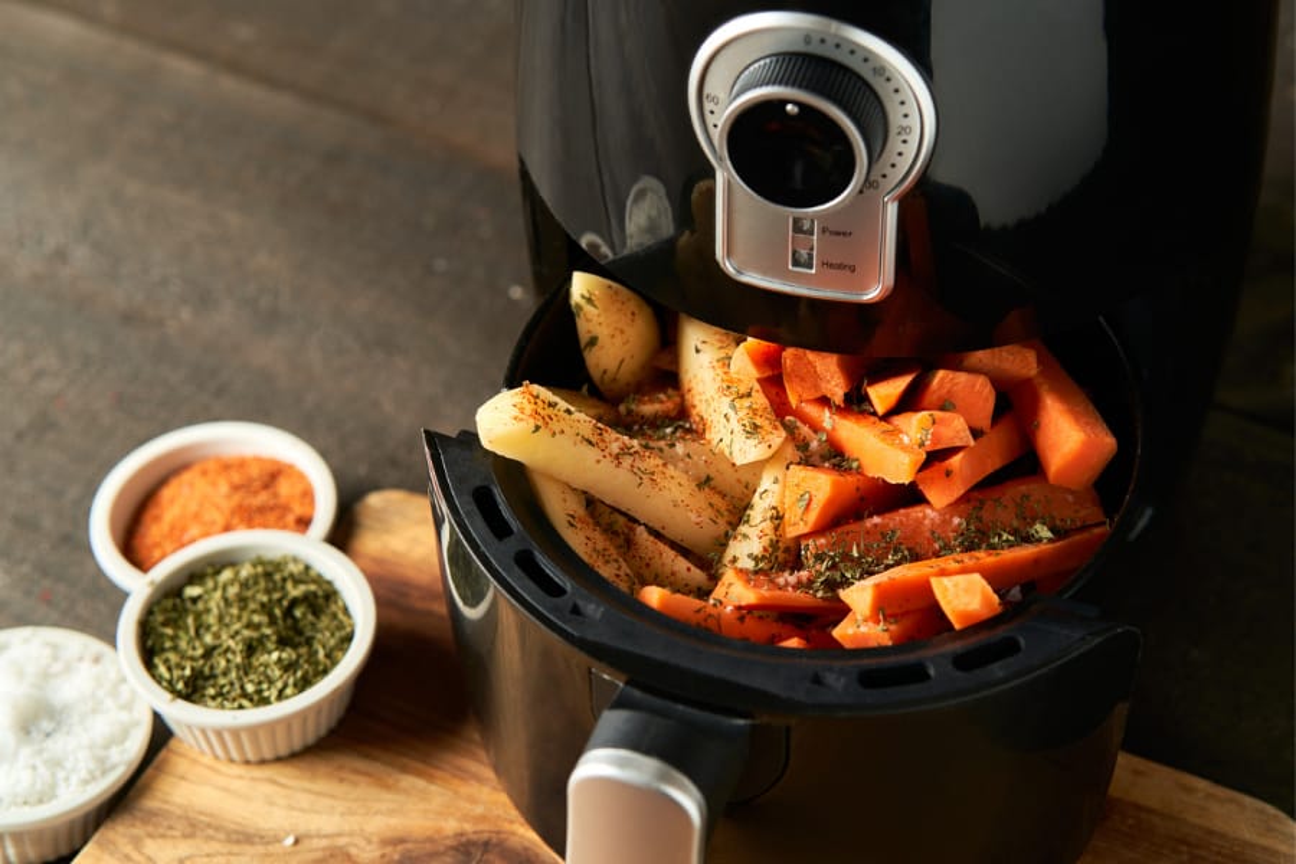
1. The ceramic bowl with ridged rim at (272, 717) less wide than 60 mm? Return a boolean.
False
2. How wide does the hand have to open to take the temperature dial at (810, 150)? I need it in millimeters. Just the number.
74
3. Edge to edge, how wide is the potato fry at (604, 467)? I need it in millimeters. Just the number.
18
